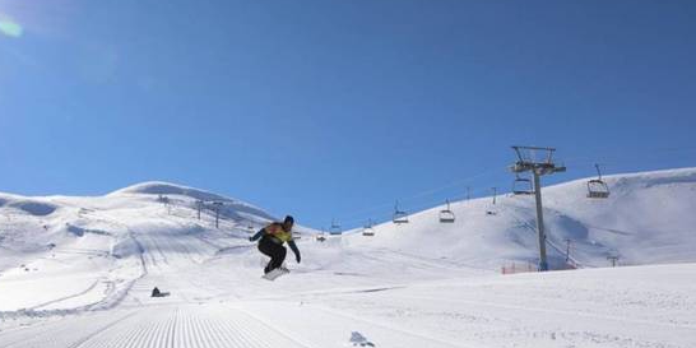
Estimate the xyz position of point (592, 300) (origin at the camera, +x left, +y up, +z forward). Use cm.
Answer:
(-567, -295, 1407)

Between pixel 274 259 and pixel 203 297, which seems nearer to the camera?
pixel 274 259

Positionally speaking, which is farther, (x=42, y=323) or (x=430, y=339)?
(x=42, y=323)

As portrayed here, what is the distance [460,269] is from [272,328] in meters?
69.1

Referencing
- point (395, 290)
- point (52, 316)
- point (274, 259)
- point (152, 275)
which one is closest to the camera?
point (274, 259)

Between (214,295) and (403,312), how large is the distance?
98.6 feet

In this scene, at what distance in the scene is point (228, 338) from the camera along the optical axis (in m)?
10.3

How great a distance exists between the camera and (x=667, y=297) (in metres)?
12.6

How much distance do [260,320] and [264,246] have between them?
2.59 meters

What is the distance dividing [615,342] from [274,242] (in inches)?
252

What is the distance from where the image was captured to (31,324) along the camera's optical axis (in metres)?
14.4

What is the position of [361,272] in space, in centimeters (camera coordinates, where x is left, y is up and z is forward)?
(-158, -1186, 7179)

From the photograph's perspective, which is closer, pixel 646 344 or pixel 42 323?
pixel 646 344

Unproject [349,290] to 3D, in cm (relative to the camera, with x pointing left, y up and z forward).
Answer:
(-9, -652, 3341)

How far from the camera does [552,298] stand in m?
15.2

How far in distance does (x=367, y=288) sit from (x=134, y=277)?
41.4 metres

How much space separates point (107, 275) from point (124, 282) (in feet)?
36.3

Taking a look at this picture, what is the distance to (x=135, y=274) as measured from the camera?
230ft

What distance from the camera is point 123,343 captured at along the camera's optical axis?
9.82 m

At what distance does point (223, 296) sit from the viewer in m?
41.1

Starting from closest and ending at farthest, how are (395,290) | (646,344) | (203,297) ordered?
(646,344), (395,290), (203,297)

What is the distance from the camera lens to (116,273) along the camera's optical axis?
7251cm

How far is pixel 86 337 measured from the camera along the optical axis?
35.5 ft
